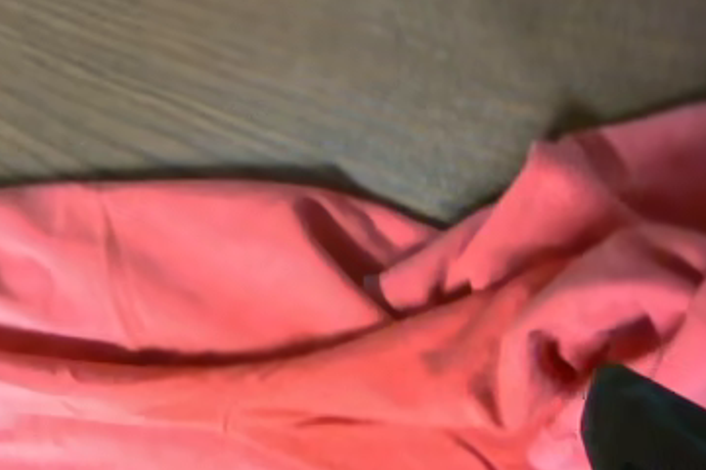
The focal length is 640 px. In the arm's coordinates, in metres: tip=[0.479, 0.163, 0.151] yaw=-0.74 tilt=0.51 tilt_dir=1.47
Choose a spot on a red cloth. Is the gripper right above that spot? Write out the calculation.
Red cloth: at (257, 363)
Going straight down, the gripper lands at: (389, 276)
Error right in the picture ≈ -0.049 m
Error up in the picture ≈ -0.035 m
Picture right, in the arm's axes = (cos(yaw), sin(yaw)) = (cos(-0.74), sin(-0.74)) = (0.738, -0.674)
Picture up, in the arm's axes = (-sin(yaw), cos(yaw)) = (0.674, 0.738)
Move = error right × picture right + error up × picture up = -0.049 × (0.738, -0.674) + (-0.035) × (0.674, 0.738) = (-0.060, 0.007) m
New position = tip + move = (0.479, 0.163) + (-0.060, 0.007) = (0.419, 0.170) m
Distance to move = √((-0.060)² + 0.007²) = 0.060 m
Lined up (within 0.02 m)? 0.060 ≥ 0.02, so no
